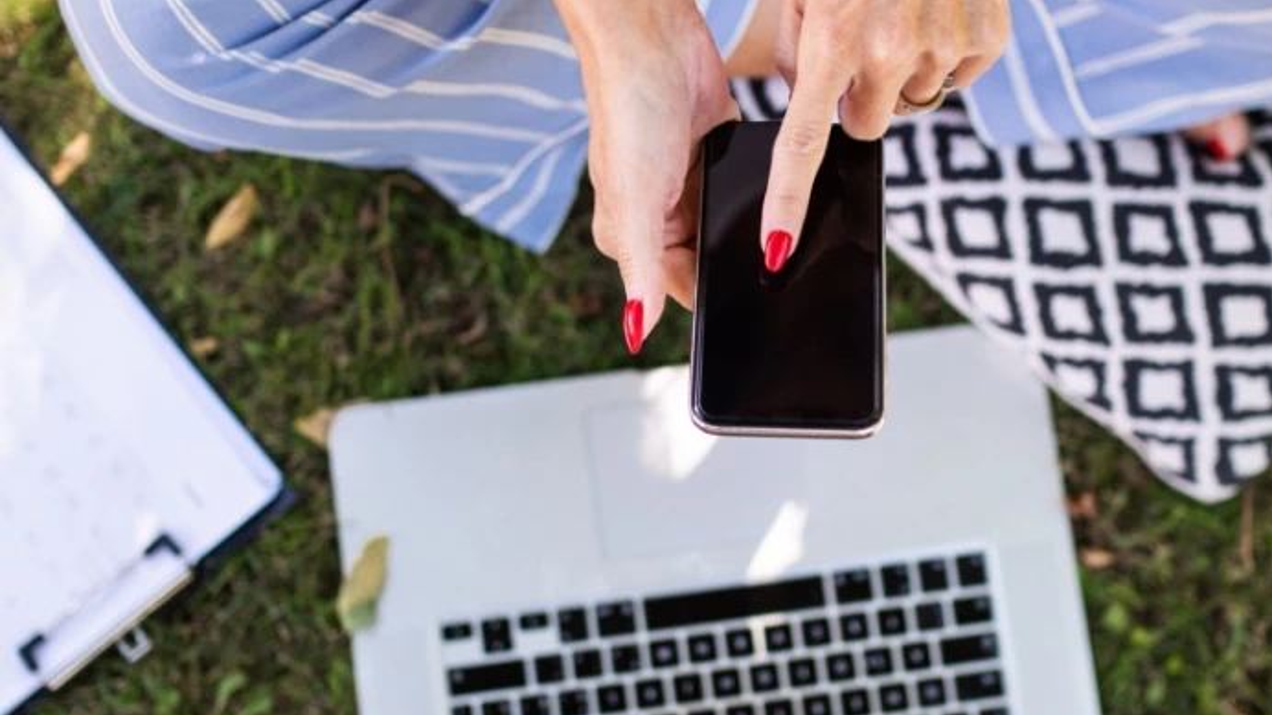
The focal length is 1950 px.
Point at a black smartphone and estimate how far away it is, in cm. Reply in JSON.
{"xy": [798, 306], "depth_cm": 77.3}
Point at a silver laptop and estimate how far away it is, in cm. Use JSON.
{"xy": [719, 695], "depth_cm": 95.2}
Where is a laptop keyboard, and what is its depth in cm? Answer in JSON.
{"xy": [728, 692], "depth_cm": 95.2}
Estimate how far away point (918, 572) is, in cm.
94.9
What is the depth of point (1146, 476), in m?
1.05
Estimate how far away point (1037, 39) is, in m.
0.95
